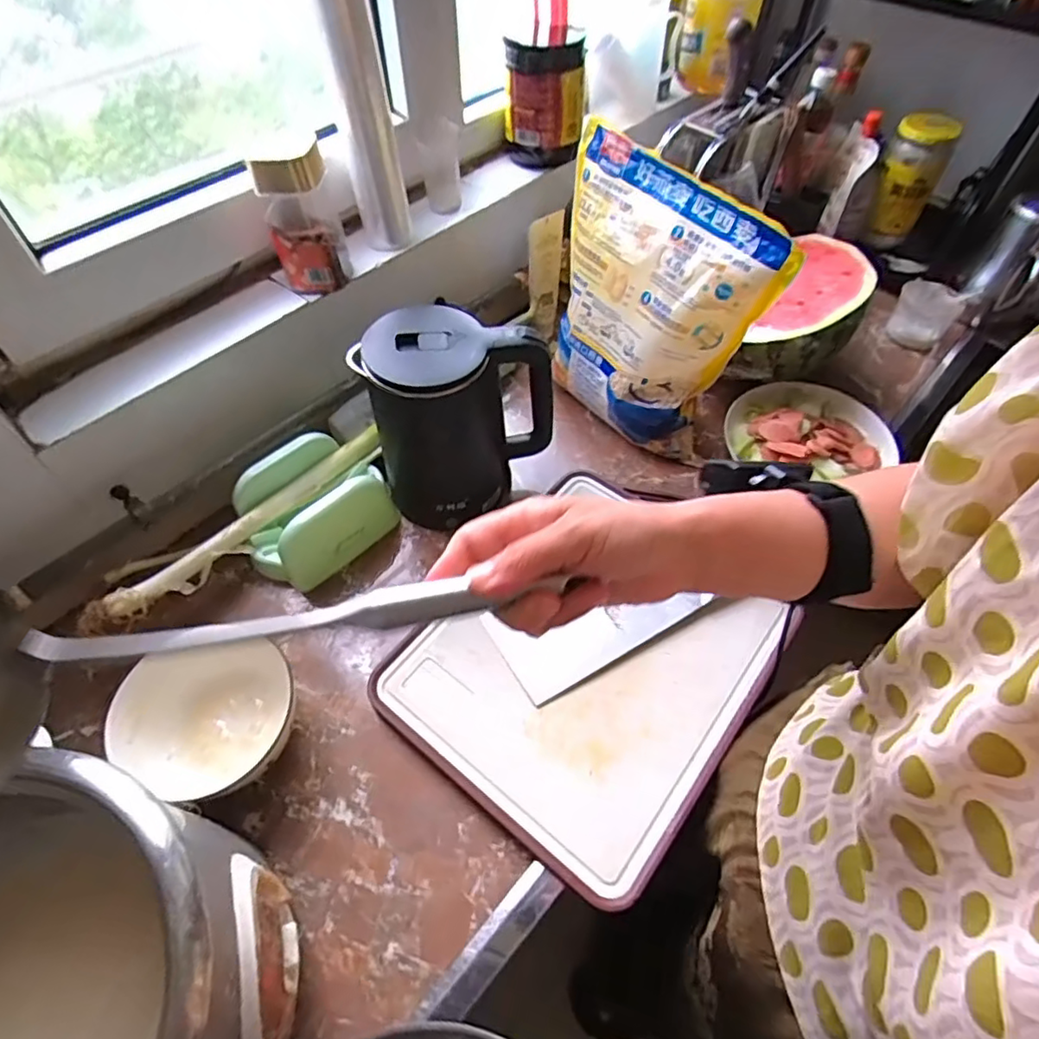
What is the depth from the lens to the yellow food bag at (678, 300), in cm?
68.9
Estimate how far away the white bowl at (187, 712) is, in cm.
56.0
